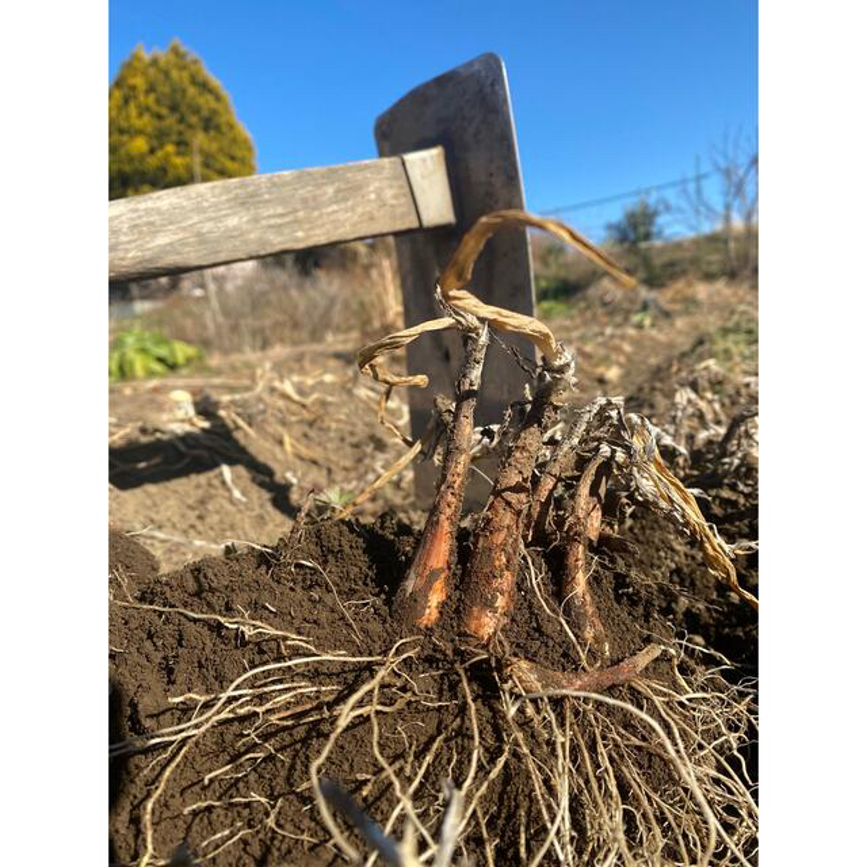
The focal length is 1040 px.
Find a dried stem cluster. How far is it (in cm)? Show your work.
Location: (530, 468)
Edge pixels: (485, 220), (599, 659)
Apparent size = √((599 - 485)² + (659 - 220)²) = 454 px
Actual size ≈ 17.0 cm
Depth = focal length × actual size / apparent size = 1040 × 17.0 / 454 = 38.9 cm
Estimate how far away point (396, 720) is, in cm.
35.5
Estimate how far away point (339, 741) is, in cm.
34.9
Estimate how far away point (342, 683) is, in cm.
36.1
